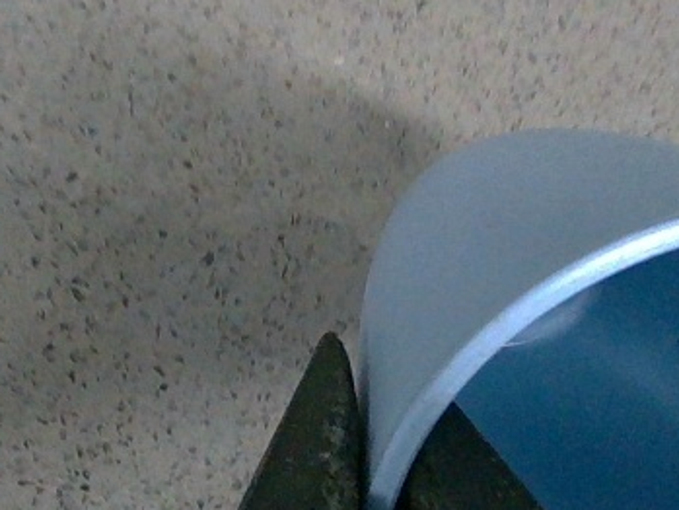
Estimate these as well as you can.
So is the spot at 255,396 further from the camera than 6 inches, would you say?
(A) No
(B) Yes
B

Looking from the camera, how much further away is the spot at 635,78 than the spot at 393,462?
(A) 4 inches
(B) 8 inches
B

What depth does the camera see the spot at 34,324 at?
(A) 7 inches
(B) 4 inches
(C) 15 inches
A

